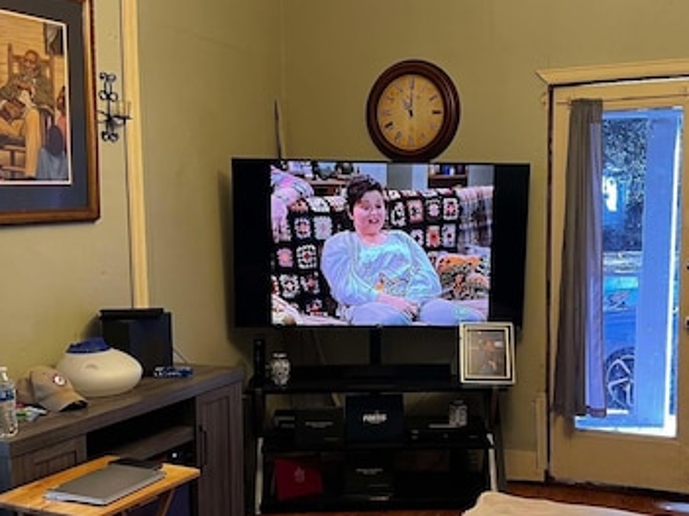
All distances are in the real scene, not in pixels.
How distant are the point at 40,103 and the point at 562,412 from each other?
8.99ft

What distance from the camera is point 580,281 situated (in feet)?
13.8

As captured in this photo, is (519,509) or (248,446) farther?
(248,446)

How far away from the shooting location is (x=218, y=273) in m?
4.26

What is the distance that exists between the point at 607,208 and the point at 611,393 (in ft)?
2.96

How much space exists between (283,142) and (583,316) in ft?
6.05

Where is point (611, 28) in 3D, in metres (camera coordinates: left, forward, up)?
(-1.26, 4.17, 1.08)

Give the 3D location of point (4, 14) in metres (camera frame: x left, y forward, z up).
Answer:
(1.10, 3.03, 0.79)

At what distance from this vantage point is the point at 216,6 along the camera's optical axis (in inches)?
168

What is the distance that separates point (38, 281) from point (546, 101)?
2495mm

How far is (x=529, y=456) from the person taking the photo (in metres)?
4.43

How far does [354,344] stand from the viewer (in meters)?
4.70

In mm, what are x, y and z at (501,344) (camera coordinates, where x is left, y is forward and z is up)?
(-739, 4112, -406)

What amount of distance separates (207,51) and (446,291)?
1.56 meters

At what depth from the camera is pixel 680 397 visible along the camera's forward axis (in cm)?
410

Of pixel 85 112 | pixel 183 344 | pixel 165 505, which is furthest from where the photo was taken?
pixel 183 344

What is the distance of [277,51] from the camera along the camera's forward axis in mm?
4814

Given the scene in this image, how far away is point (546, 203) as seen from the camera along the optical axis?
14.2 ft

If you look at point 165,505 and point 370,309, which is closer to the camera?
point 165,505

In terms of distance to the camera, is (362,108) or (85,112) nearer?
(85,112)

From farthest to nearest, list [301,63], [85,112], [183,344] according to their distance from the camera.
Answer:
[301,63]
[183,344]
[85,112]

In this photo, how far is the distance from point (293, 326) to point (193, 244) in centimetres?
60

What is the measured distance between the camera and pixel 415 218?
163 inches
